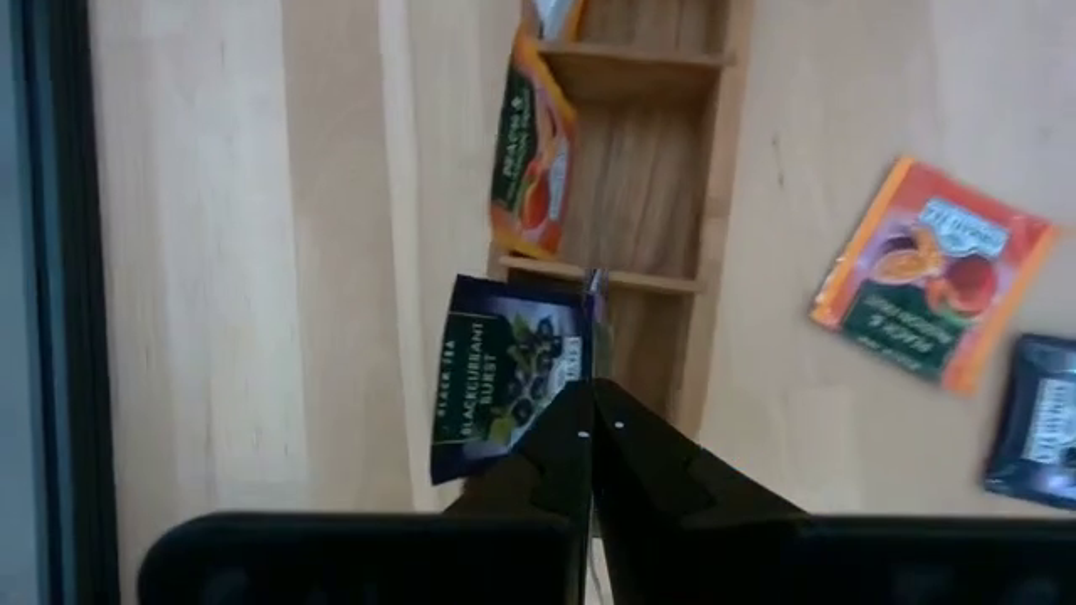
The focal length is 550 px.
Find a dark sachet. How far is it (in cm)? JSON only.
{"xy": [1033, 456], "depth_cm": 20.5}
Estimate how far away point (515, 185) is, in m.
0.172
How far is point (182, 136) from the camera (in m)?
0.260
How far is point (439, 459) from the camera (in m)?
0.165
